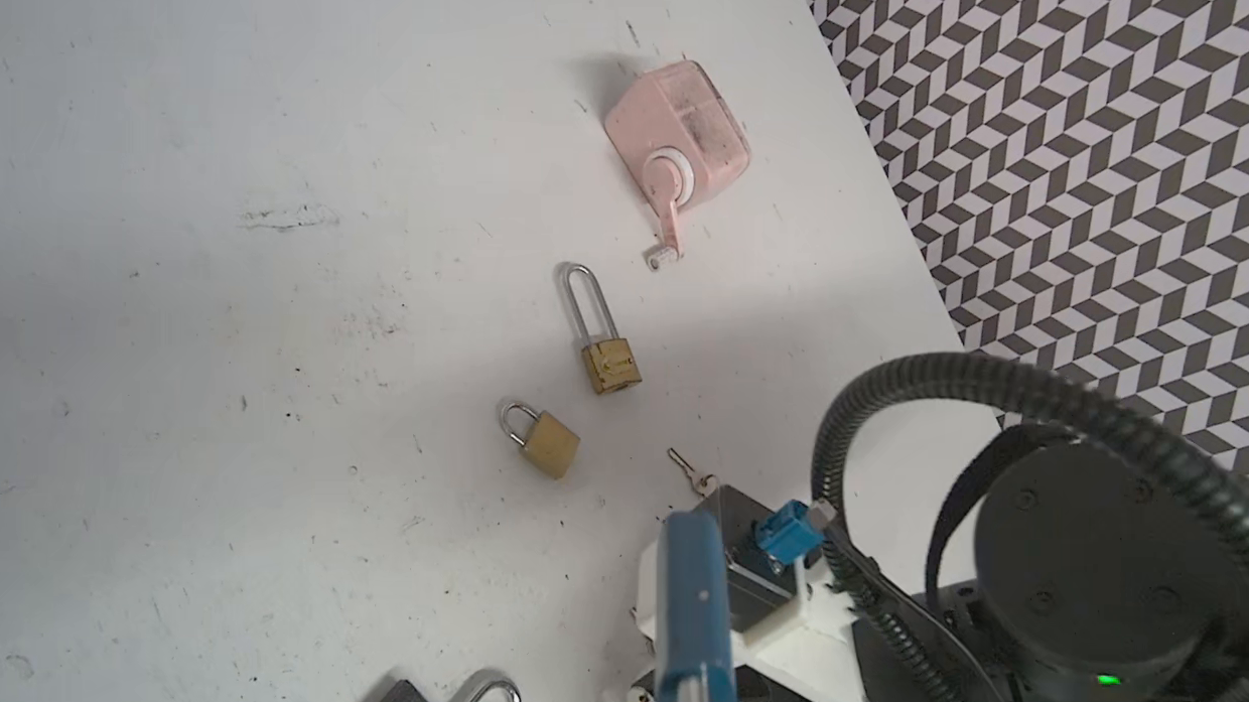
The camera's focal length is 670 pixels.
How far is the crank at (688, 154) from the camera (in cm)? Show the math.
Real span ≈ 8.3 cm
Edges: (629, 174), (745, 136)
Span in the image = √((745 - 629)² + (174 - 136)²) = 122 px
Distance from the camera = focal length · real span / span in the image = 670 · 8.3 / 122 = 45.6 cm
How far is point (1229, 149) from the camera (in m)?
0.59
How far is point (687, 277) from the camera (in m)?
0.46
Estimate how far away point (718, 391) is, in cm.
44.5
